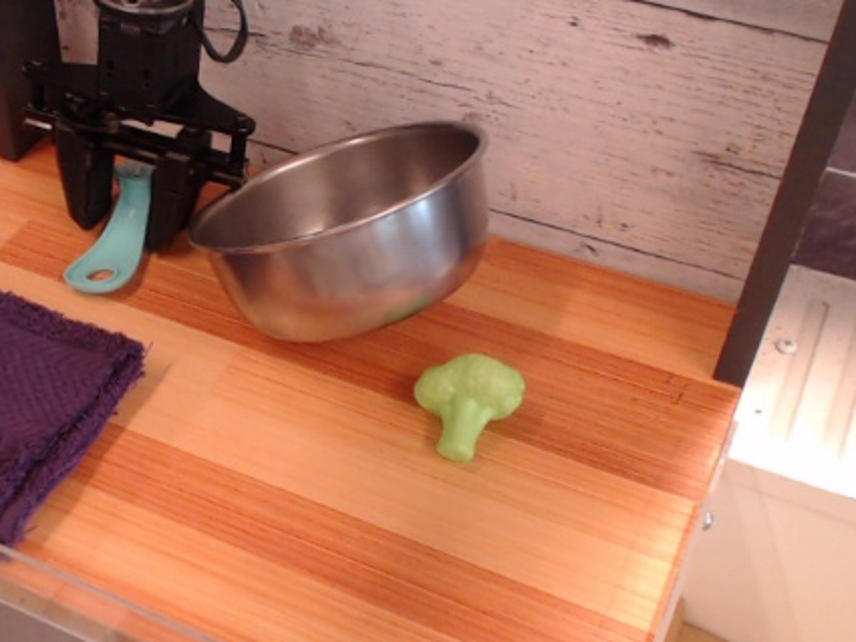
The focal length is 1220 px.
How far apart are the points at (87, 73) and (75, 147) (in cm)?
3.2
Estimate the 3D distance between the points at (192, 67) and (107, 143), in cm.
4.8
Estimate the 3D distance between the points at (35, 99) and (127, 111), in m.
0.050
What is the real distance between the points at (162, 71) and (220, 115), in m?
0.031
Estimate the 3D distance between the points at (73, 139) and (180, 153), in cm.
4.7
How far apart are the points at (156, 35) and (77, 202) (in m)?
0.090
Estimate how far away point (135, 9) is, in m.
0.462
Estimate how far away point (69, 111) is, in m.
0.515
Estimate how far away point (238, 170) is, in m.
0.505
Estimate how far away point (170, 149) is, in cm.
50.3
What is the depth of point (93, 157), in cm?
53.0
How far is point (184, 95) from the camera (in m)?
0.509
